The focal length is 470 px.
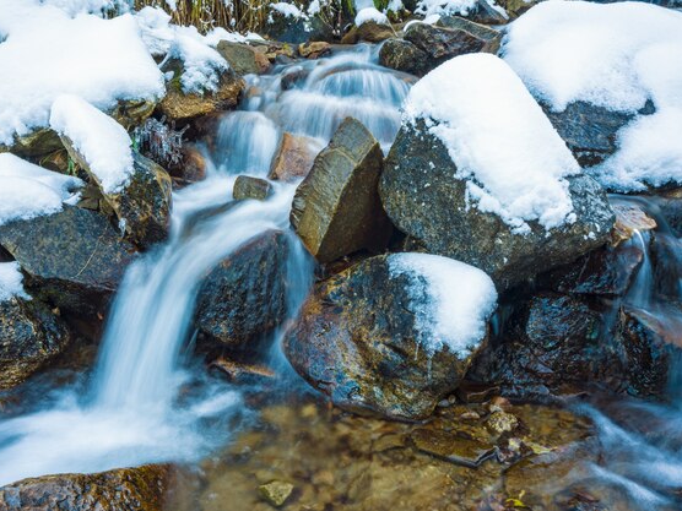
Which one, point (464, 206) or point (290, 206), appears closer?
point (464, 206)

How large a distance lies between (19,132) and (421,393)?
384 centimetres

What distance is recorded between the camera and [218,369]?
11.2ft

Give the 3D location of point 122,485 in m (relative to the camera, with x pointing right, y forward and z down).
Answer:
(-1.03, 2.18, 1.09)

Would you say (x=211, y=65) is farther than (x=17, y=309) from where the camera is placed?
Yes

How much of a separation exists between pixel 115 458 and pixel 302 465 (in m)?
1.09

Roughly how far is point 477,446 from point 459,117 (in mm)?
2062

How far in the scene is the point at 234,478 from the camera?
2600mm

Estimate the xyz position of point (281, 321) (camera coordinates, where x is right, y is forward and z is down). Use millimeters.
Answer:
(-452, 3547, 501)

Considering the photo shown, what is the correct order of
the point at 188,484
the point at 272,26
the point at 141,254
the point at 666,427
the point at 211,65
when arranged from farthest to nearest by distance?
the point at 272,26 > the point at 211,65 > the point at 141,254 > the point at 666,427 > the point at 188,484

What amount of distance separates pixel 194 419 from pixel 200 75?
11.7 ft

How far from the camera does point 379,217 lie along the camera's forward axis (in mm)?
3814

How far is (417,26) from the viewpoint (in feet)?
21.2

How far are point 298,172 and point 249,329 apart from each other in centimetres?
178

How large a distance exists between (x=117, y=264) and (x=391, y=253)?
2.05 m

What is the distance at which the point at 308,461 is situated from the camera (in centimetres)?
274

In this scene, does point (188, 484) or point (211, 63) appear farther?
point (211, 63)

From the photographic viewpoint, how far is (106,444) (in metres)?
2.83

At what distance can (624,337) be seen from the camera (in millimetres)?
3228

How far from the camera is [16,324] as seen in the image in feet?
10.3

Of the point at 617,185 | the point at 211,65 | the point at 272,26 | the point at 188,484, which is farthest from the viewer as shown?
the point at 272,26

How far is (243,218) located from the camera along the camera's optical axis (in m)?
4.00

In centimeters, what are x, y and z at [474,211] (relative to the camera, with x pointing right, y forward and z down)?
(86, 309, -29)
